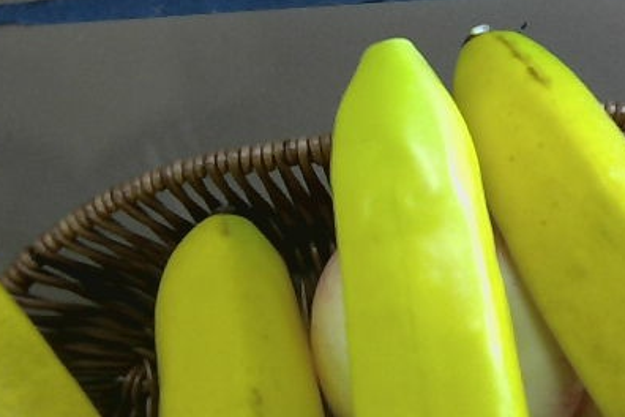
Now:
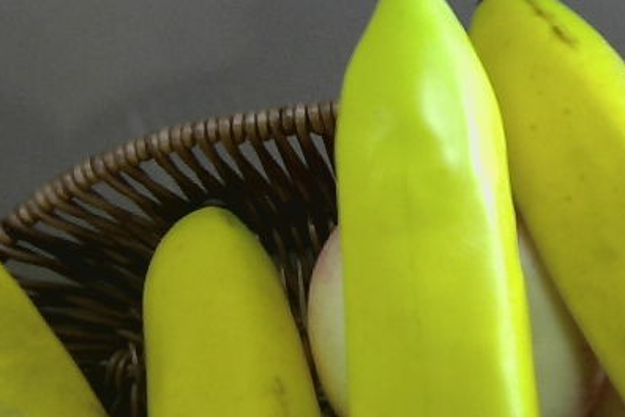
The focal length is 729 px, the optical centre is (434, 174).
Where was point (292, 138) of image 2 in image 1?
[295, 168]
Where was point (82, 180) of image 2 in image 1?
[102, 209]
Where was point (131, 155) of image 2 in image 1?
[147, 186]
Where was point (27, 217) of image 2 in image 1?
[52, 243]
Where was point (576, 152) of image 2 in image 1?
[549, 181]
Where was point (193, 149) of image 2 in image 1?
[204, 179]
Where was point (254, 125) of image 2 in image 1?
[260, 157]
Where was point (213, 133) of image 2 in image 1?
[223, 165]
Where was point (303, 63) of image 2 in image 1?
[305, 99]
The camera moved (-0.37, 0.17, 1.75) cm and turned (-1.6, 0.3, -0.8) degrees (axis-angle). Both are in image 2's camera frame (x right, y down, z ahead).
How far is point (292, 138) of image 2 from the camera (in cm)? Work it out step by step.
Same point in image 1: (295, 168)
Lens distortion: small
With the camera's turn undone = (295, 168) rotated by (1.6, -0.3, 0.8) degrees = (291, 146)
Parallax in y = 146 − 138 = 8 px, too small to triangulate
Estimated depth ≈ 20.3 cm
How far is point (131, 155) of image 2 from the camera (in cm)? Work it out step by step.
Same point in image 1: (147, 186)
Lens distortion: small
With the camera's turn undone = (147, 186) rotated by (1.6, -0.3, 0.8) degrees = (143, 162)
Parallax in x = 143 − 131 = 12 px
Pixels from centre = 143 − 434 = -291 px
Depth = (focal length × move right − pixels from centre × move ahead) ÷ parallax = (729 × (-0.37) − (-291) × 1.75) ÷ 12 = (-269.73 − (-509.25)) ÷ 12 = 239.52 ÷ 12 = 20.0 cm
